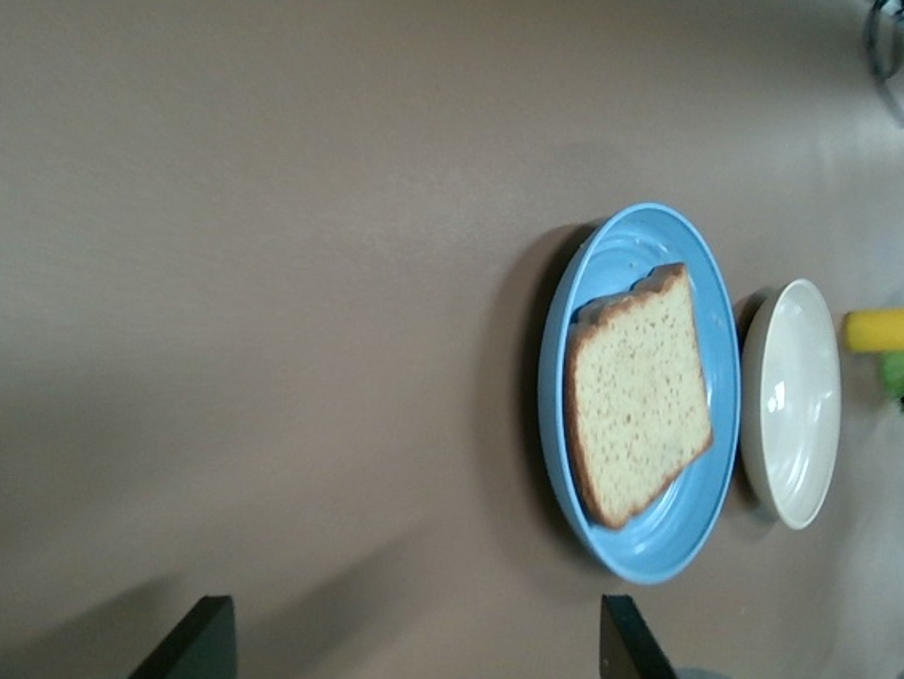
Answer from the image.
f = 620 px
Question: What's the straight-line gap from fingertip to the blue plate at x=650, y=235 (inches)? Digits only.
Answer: 10.5

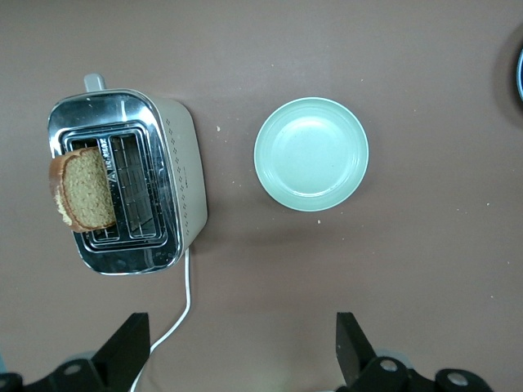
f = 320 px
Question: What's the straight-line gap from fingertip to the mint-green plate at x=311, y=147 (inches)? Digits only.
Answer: 17.3

